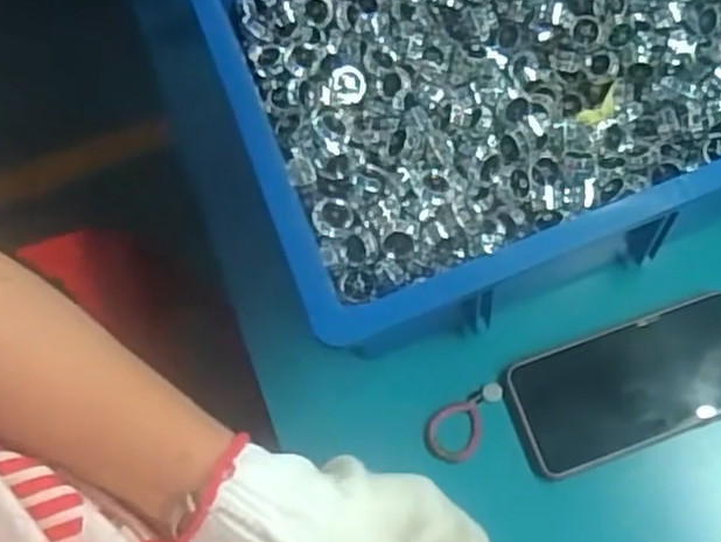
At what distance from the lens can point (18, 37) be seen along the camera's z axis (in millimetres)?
1956

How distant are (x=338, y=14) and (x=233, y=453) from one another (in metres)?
0.375

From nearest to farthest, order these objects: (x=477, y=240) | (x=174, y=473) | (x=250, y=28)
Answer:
(x=174, y=473) → (x=477, y=240) → (x=250, y=28)

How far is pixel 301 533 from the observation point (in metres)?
0.352

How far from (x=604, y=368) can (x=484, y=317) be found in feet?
0.292

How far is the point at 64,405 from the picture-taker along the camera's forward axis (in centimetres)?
36.1

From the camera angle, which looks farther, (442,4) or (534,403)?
(442,4)

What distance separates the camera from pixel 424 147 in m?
0.508

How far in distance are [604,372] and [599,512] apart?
0.092 metres

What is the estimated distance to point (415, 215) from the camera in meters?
0.497

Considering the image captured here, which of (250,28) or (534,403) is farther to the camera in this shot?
(250,28)

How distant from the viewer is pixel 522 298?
0.578m

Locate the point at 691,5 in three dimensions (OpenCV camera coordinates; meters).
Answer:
(0.247, -0.199, 0.566)

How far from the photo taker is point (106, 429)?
0.362 m

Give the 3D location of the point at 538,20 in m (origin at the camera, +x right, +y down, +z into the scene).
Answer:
(0.132, -0.185, 0.576)

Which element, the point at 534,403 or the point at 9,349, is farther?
the point at 534,403

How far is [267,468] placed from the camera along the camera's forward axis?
1.205 feet

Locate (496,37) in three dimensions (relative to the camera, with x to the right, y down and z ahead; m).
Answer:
(0.107, -0.183, 0.615)

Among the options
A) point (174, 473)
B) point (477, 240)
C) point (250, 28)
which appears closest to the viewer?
point (174, 473)

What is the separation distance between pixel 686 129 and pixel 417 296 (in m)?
0.233

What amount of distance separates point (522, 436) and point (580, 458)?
0.040 metres

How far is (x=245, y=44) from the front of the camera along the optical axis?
1.959 feet

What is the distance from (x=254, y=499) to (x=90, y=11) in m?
1.724
